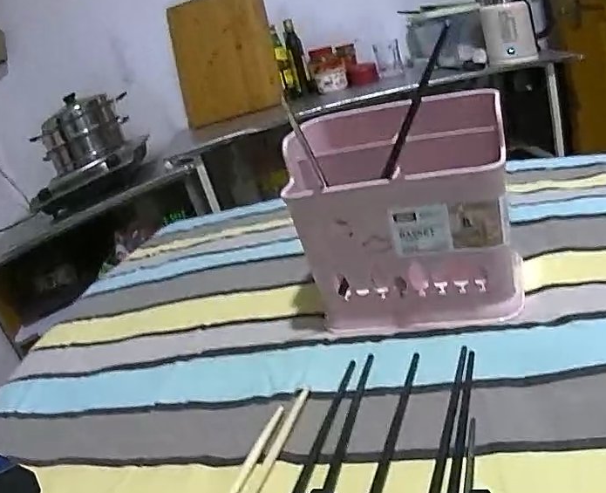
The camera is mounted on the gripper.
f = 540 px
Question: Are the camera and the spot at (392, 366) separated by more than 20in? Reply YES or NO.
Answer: NO.

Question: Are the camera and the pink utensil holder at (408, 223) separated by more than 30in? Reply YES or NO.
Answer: NO.

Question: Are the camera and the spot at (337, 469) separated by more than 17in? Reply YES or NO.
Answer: NO.

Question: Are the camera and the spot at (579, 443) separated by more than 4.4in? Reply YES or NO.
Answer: YES.

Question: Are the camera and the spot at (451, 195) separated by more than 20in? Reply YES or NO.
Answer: NO.

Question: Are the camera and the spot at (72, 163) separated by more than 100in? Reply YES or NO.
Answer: NO.

